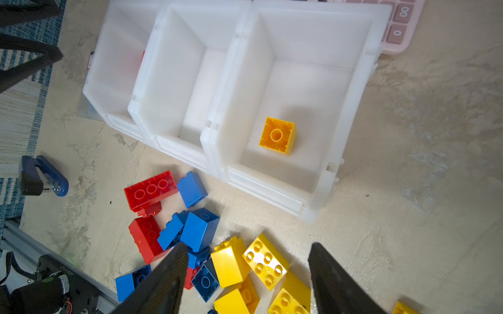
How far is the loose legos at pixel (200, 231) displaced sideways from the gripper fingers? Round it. 6 centimeters to the left
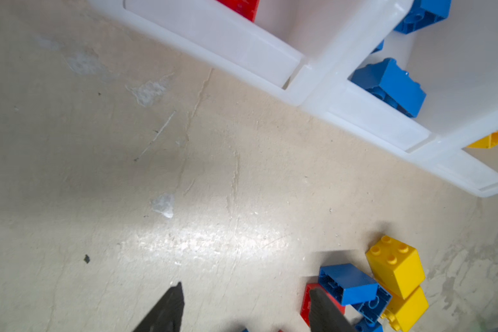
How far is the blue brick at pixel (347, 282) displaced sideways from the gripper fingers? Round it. 9 centimeters to the right
